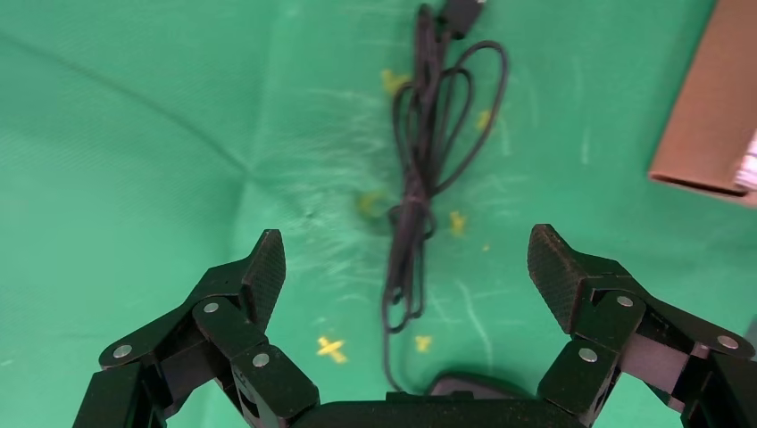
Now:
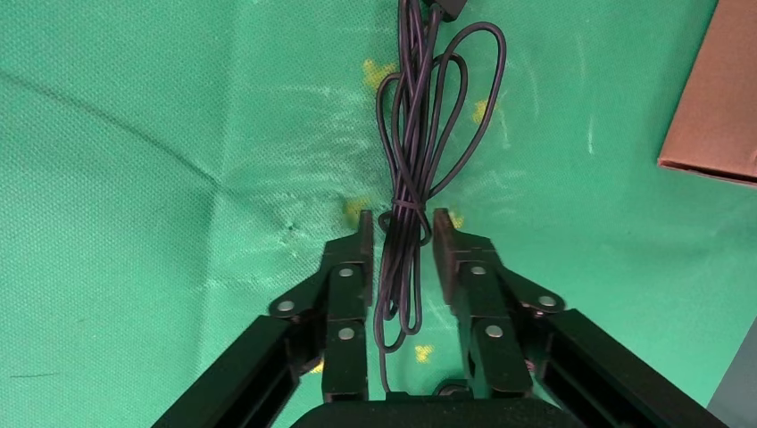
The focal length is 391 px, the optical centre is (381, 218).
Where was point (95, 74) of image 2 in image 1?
[151, 71]
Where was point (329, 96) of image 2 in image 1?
[351, 100]
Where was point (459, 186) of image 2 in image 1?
[462, 187]
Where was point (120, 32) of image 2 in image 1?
[175, 36]
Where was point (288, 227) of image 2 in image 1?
[307, 216]
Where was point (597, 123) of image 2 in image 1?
[592, 136]
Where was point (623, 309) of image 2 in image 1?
hidden
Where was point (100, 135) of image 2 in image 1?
[151, 123]
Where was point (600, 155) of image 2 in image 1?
[594, 166]
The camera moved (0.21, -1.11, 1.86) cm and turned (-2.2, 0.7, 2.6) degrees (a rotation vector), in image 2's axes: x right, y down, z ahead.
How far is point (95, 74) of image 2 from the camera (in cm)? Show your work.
In image 1: (151, 71)
Lens distortion: small
With the camera's turn undone = (151, 71) rotated by (2.2, -0.7, -2.6) degrees = (134, 63)
Parallax in x = 134 - 95 = 39 px
Pixels from centre = 134 - 381 = -247 px
Depth = (focal length × move right - pixels from centre × move ahead) / parallax = (391 × 0.21 - (-247) × 1.86) / 39 = (82.11 - (-459.42)) / 39 = 541.53 / 39 = 13.9 cm
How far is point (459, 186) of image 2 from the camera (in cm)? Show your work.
In image 1: (462, 187)
Lens distortion: small
With the camera's turn undone = (462, 187) rotated by (2.2, -0.7, -2.6) degrees = (456, 168)
Parallax in y = 168 - 186 = -18 px
Pixels from centre = 168 - 218 = -50 px
Depth = (focal length × move down - pixels from centre × move ahead) / parallax = (391 × (-1.11) - (-50) × 1.86) / (-18) = (-434.01 - (-93)) / (-18) = -341.01 / (-18) = 18.9 cm
